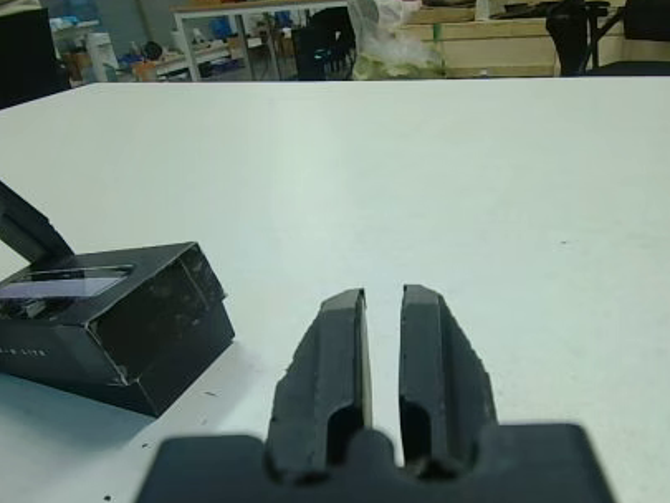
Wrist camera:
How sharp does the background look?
Somewhat soft and blurry
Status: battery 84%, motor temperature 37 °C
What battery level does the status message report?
The battery level is reported as 84%.
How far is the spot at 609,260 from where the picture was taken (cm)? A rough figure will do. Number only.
23
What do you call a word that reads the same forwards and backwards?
A palindrome
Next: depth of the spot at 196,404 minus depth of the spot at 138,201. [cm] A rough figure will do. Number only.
-21
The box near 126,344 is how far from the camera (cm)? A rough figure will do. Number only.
17
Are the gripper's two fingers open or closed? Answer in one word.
Open
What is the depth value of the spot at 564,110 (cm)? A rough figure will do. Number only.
46
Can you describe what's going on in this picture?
A dark two-fingered gripper reaches out over a large white tabletop, with a worn black box off to the left. Behind the table is a cluttered workspace with another table, chairs and assorted items.
